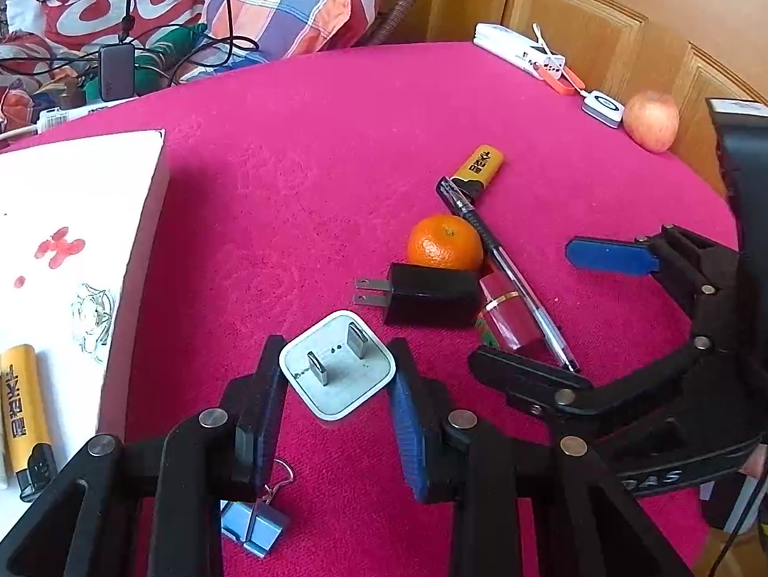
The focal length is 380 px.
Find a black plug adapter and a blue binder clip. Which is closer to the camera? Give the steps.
Black plug adapter: pixel (416, 294), depth ≈ 16.3 cm
Blue binder clip: pixel (256, 526), depth ≈ 10.9 cm
Comparison: 10.9 < 16.3
Closer to the camera: blue binder clip
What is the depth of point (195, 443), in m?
0.069
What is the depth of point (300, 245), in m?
0.214
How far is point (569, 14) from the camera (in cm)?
42.4
